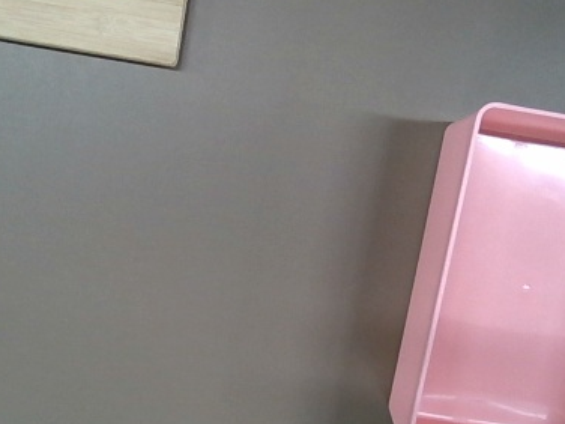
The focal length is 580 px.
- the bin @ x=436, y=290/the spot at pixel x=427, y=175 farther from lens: The spot at pixel x=427, y=175
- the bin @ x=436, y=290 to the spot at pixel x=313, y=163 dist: 16.9 cm
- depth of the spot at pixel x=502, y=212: 58.9 cm
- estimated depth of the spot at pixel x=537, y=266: 59.7 cm
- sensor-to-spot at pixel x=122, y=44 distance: 54.2 cm
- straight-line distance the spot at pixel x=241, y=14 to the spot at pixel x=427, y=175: 23.5 cm
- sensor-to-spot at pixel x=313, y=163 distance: 57.2 cm
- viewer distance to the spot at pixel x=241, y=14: 55.4 cm
